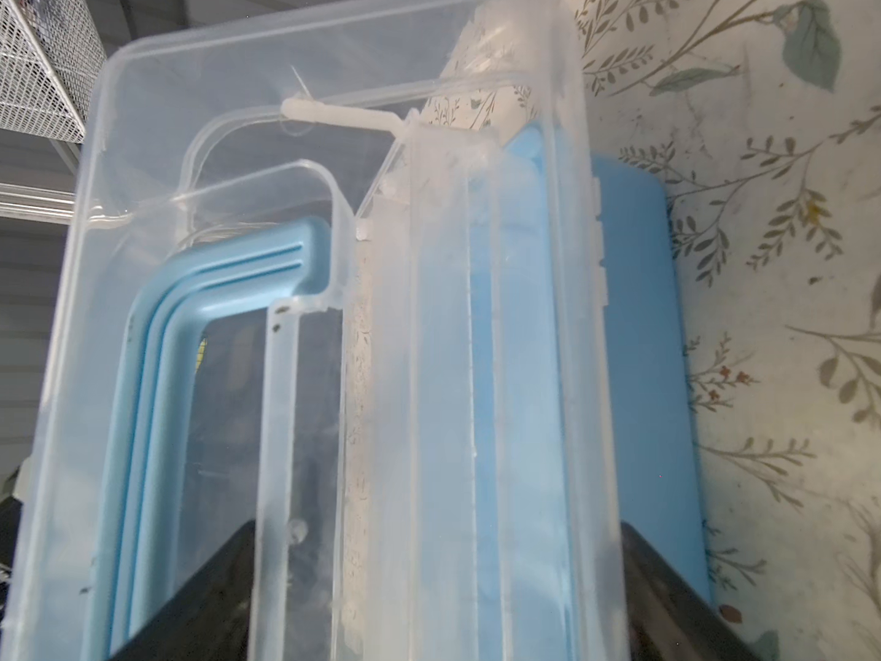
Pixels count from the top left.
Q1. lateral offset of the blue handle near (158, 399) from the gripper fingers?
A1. Left: 2.8 in.

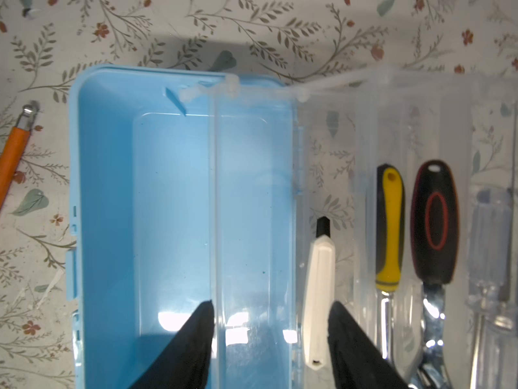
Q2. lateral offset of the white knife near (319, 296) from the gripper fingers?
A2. Right: 1.4 in.

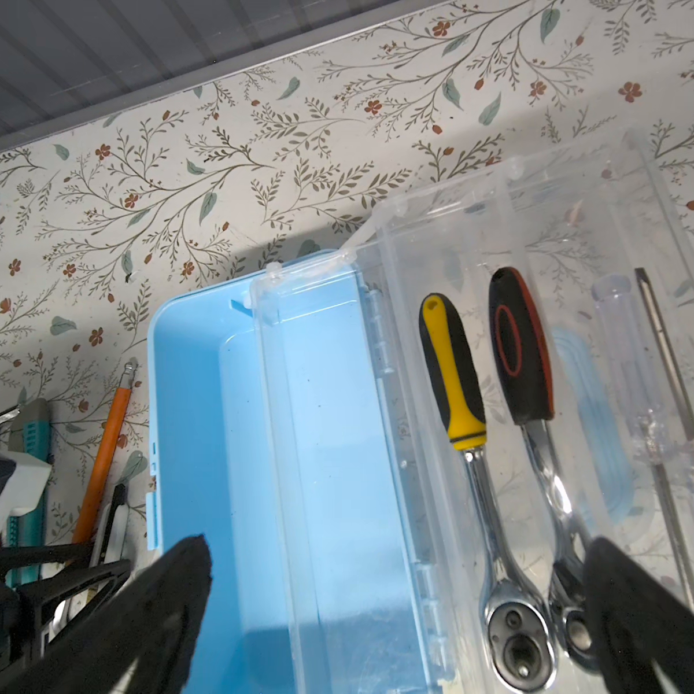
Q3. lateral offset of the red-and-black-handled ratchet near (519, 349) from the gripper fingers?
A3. Right: 2.1 in.

